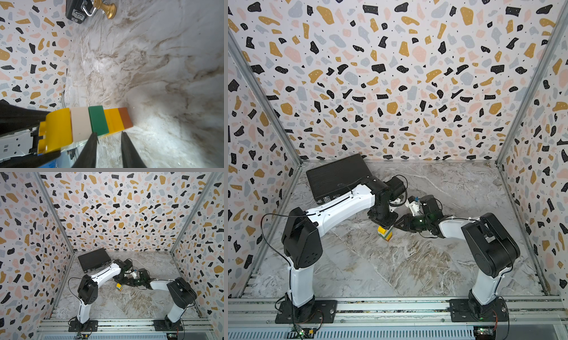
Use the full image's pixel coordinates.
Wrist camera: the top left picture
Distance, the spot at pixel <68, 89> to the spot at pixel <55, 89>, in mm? Around 200 mm.
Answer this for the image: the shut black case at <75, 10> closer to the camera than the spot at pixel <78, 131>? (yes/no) No.
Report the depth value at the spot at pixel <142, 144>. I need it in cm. The camera is 13.9 cm from the spot at pixel <142, 144>.
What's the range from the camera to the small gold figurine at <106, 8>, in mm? 197 mm.
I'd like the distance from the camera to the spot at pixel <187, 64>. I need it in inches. 4.0 in from the camera.
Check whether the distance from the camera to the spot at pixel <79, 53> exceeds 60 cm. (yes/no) No.
